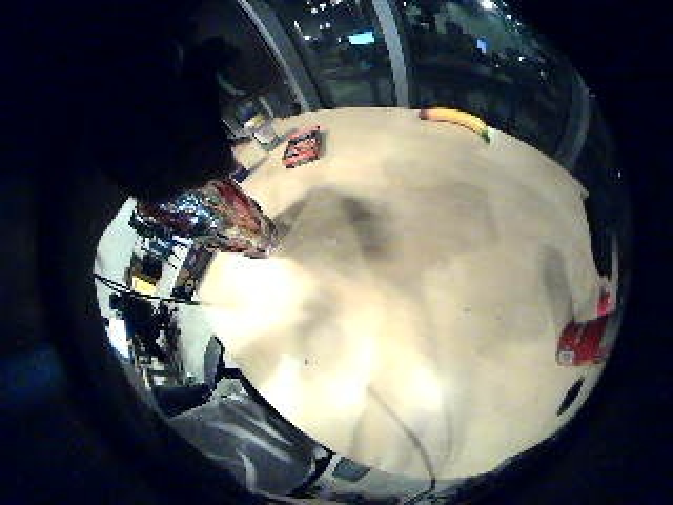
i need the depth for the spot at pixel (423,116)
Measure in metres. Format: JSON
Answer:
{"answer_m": 0.329}
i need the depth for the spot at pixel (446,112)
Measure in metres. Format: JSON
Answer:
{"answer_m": 0.284}
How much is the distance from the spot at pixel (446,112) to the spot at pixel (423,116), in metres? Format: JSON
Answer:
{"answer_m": 0.062}
